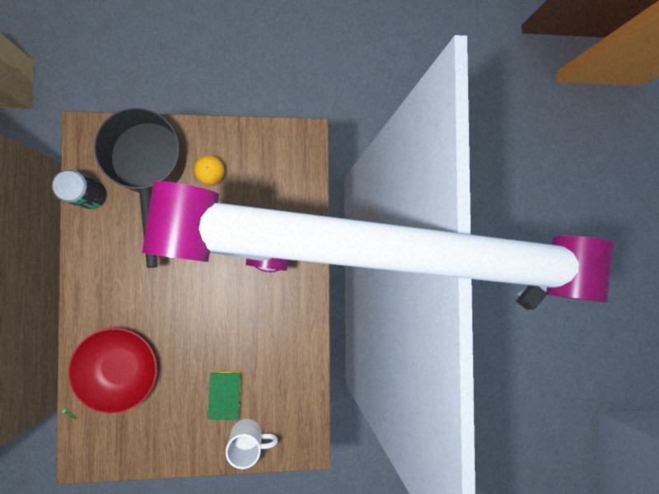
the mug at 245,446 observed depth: 1067 mm
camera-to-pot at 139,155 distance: 1066 mm
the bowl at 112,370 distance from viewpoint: 1041 mm
